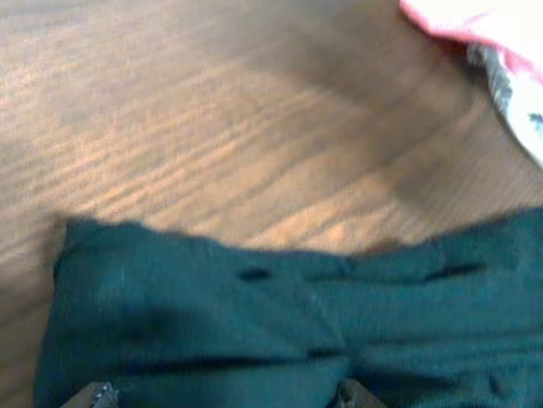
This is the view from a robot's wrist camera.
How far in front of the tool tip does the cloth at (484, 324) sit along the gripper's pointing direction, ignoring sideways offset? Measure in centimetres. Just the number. 12.5
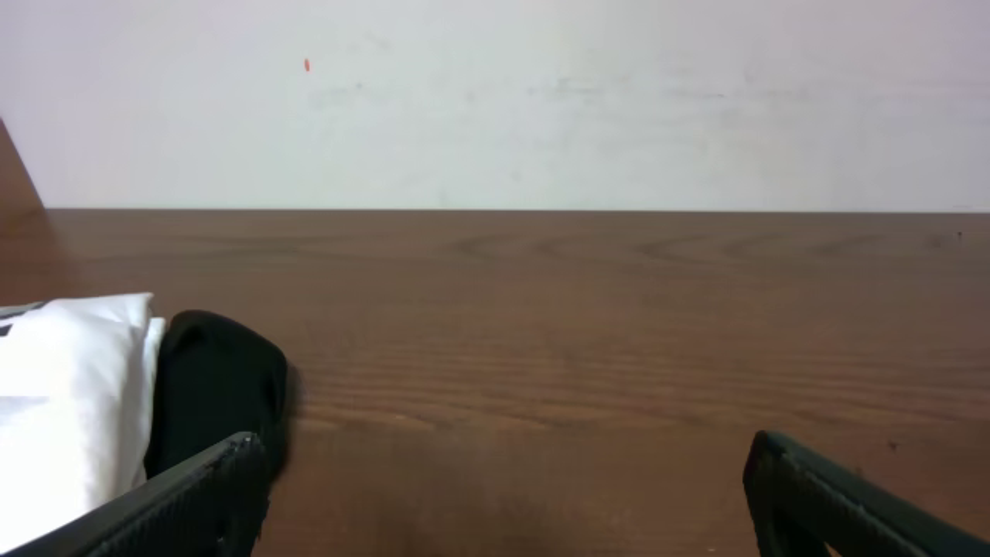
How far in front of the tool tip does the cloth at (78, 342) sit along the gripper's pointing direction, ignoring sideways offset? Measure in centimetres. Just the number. 14.5
